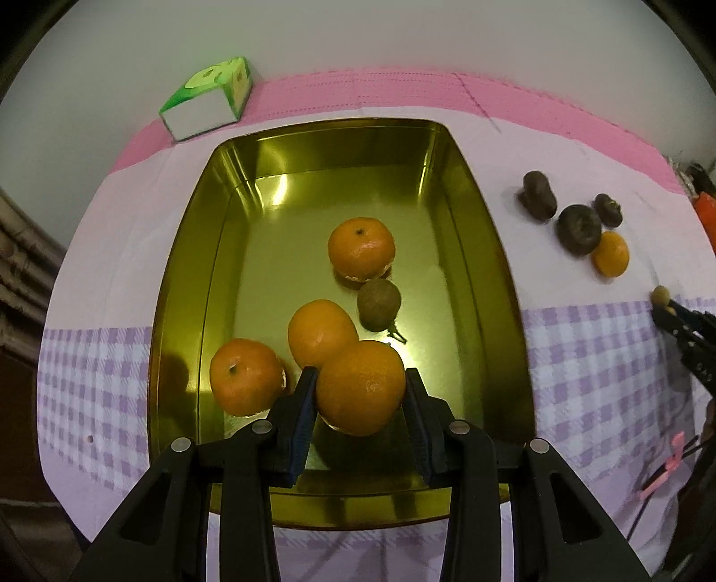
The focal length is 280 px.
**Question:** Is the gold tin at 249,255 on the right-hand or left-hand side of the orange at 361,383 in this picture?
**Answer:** Left.

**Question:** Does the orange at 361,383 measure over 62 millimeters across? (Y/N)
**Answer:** N.

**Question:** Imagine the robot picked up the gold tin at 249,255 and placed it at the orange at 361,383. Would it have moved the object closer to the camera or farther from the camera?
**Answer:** Closer.

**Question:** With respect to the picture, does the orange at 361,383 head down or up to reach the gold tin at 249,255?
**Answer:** Up.

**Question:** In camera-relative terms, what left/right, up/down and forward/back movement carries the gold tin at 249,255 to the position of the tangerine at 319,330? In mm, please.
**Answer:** 57 millimeters right, then 46 millimeters down, then 52 millimeters back.

